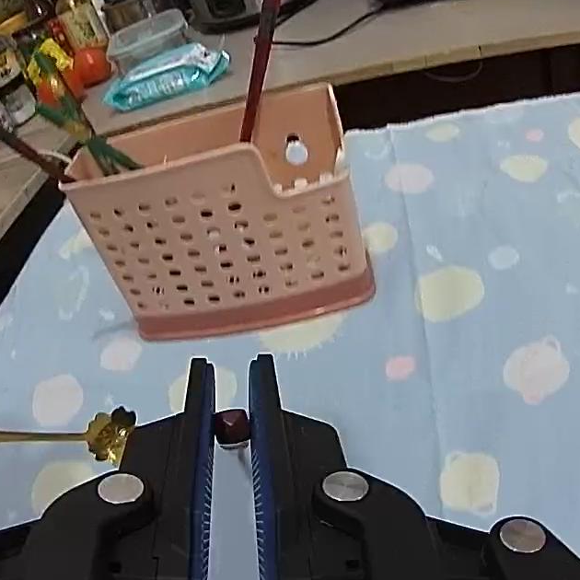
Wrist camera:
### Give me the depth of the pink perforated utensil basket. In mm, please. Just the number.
382

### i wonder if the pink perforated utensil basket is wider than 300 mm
nope

